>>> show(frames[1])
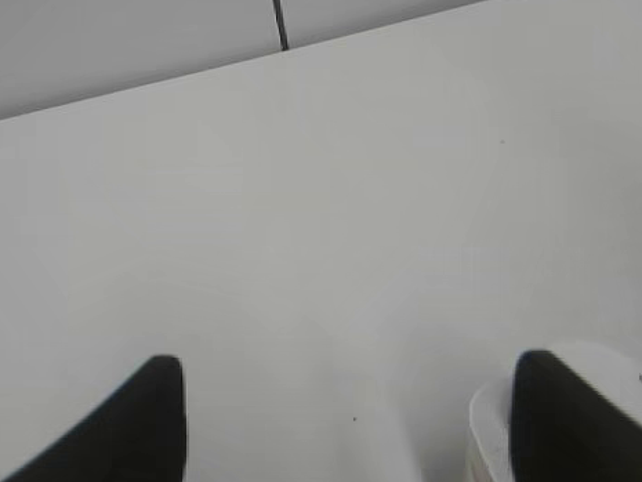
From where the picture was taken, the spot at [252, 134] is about 513 mm away.
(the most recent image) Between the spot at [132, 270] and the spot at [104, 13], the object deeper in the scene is the spot at [104, 13].
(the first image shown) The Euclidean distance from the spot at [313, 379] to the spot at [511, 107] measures 261 mm.
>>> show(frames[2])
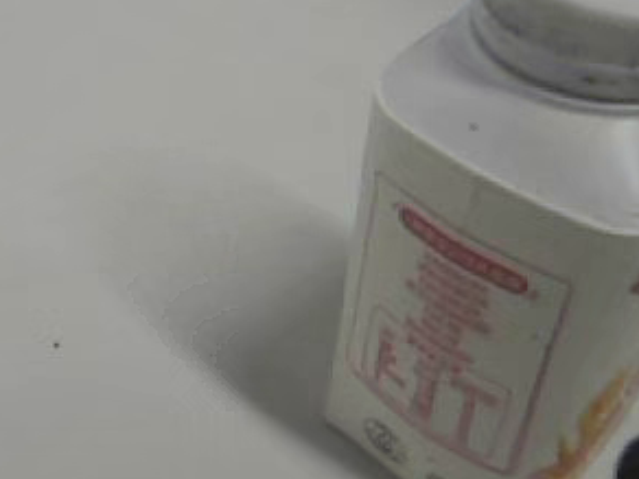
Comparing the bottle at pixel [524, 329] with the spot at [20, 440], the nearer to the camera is the bottle at pixel [524, 329].
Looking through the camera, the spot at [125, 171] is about 293 mm away.
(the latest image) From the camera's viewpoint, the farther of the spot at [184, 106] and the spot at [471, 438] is the spot at [184, 106].
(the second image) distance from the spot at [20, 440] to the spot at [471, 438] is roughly 97 mm
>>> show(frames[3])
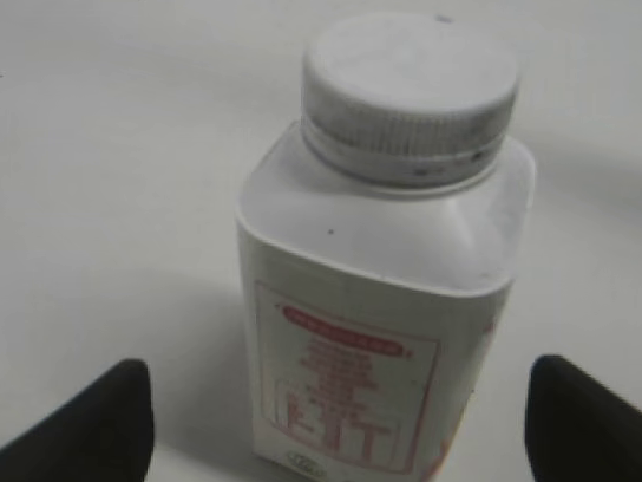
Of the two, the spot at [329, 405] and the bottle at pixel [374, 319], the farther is the spot at [329, 405].
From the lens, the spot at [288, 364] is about 128 mm away.
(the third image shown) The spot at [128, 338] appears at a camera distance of 197 mm.
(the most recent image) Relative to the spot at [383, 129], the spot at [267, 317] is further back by 29 mm.
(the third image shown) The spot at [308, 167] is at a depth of 105 mm.
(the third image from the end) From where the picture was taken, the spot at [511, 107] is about 494 mm away.
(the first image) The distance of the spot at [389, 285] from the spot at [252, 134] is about 184 mm.
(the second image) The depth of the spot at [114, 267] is 269 mm.
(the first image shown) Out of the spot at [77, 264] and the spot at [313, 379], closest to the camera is the spot at [313, 379].
